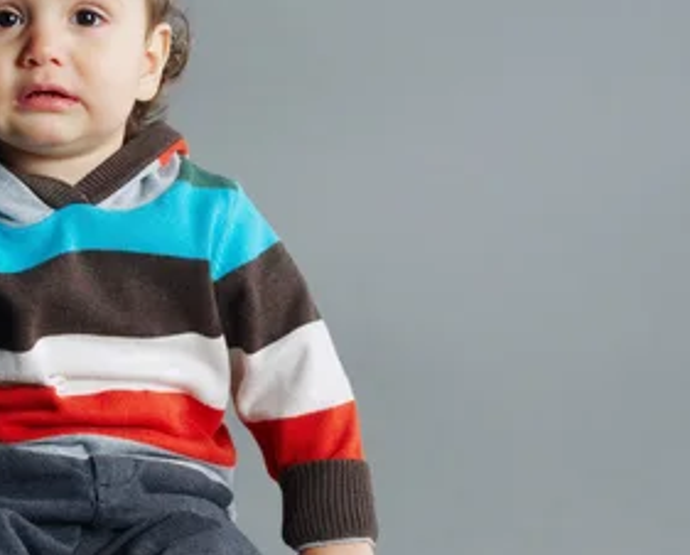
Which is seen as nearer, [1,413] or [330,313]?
[1,413]

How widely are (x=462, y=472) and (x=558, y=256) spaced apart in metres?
0.56

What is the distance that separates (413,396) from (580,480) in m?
0.29

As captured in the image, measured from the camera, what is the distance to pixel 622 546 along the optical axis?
2022mm

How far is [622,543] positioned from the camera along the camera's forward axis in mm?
2028

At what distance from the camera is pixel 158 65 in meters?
1.86

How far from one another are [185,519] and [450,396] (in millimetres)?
793

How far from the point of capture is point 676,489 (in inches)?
85.8

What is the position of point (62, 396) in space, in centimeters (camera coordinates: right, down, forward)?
(-24, 10, 173)

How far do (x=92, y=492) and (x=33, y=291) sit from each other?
0.60 feet

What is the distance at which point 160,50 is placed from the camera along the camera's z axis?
1.85m

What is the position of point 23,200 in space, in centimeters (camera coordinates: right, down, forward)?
(-28, -7, 176)

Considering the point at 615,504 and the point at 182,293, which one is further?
the point at 615,504

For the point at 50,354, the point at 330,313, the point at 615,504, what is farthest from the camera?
the point at 330,313

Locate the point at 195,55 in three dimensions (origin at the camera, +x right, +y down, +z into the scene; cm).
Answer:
(-20, -30, 277)

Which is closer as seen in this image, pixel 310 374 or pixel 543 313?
pixel 310 374

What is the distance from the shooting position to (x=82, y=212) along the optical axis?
176cm

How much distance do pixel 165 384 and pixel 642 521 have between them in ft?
1.90

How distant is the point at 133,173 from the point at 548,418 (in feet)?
2.48

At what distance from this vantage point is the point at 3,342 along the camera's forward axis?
173 cm

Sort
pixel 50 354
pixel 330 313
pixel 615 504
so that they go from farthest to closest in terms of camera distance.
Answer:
1. pixel 330 313
2. pixel 615 504
3. pixel 50 354

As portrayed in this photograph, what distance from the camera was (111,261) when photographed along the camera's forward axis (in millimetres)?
1759

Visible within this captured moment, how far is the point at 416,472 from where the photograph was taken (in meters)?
2.24
